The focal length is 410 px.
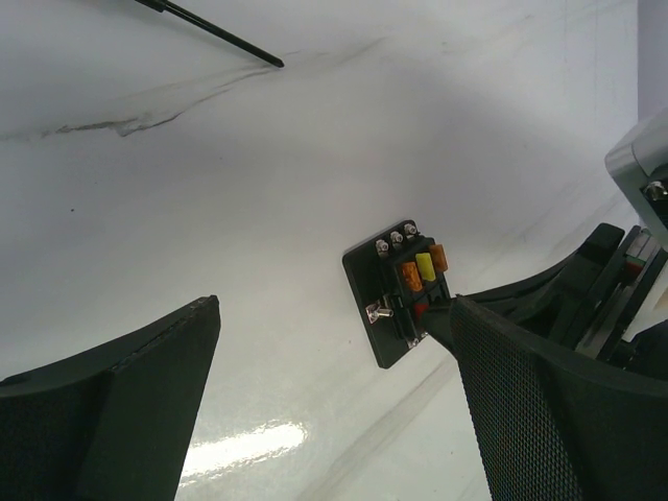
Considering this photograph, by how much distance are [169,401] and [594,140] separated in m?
0.59

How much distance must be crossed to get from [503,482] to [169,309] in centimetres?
15.7

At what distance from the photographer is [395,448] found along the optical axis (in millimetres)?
287

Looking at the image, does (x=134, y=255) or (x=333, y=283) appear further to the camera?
(x=333, y=283)

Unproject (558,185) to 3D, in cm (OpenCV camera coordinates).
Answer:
(25.1, -7.5, 45.3)

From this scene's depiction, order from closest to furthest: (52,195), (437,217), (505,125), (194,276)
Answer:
(52,195)
(194,276)
(437,217)
(505,125)

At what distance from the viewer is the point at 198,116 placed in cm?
20.7

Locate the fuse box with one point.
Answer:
[387, 308]

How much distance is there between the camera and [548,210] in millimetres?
436

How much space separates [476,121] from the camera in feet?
1.17

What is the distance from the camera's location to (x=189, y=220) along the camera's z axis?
0.20 meters

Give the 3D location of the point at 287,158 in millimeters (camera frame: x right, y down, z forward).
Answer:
(-27, -55, 239)

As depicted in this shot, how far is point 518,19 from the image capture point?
0.41 m

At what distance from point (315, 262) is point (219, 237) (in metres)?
0.06

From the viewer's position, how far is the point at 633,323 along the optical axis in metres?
0.16

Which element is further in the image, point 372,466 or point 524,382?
point 372,466

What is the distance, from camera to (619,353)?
155mm

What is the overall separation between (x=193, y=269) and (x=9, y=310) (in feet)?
0.24
